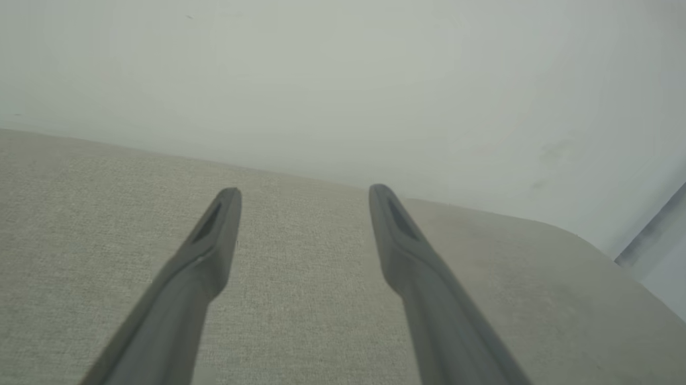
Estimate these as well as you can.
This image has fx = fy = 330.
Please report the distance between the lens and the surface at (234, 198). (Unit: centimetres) ~9.9 cm.
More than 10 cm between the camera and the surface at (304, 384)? Yes.
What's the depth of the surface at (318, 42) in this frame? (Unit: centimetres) ~54.9 cm.
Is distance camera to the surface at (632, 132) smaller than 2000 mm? Yes.
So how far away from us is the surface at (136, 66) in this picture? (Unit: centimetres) ~50.3 cm.
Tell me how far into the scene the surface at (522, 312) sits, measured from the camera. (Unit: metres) ~0.370 m.
